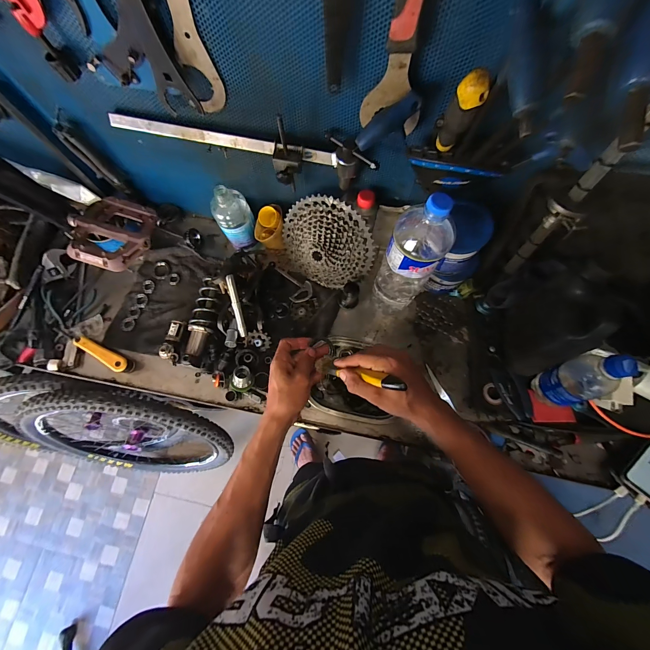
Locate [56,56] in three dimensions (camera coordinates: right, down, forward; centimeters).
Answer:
(-35.5, -35.6, 38.8)

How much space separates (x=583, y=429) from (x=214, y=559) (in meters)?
0.66

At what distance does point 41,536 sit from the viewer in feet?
4.18

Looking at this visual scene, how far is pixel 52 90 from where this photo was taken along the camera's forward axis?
1.540 ft

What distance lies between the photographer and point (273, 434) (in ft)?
1.34

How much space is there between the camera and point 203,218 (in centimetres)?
72.7

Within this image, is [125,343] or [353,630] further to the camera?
[125,343]

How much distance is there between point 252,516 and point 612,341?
684 mm

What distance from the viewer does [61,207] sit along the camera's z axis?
0.40 m

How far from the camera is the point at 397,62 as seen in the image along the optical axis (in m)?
0.33

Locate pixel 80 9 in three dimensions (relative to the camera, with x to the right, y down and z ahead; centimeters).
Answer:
(-28.2, -36.4, 33.7)

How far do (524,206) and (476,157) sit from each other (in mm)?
142

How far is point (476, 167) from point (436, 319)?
12.29 inches

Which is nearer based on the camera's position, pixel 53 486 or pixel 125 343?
pixel 125 343

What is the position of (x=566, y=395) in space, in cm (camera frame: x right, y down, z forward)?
(37.7, 11.0, 45.7)

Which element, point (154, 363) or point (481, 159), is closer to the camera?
point (481, 159)

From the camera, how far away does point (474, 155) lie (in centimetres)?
37.9

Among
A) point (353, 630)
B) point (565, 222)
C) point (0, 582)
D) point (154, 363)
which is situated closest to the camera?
point (353, 630)

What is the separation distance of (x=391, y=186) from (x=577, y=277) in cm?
32.8

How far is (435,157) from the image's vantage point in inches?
15.80

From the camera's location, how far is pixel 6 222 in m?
0.64

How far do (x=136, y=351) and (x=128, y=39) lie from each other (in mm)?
516

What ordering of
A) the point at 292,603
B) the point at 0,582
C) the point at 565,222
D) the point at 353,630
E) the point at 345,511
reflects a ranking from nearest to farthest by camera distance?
the point at 353,630 → the point at 292,603 → the point at 345,511 → the point at 565,222 → the point at 0,582
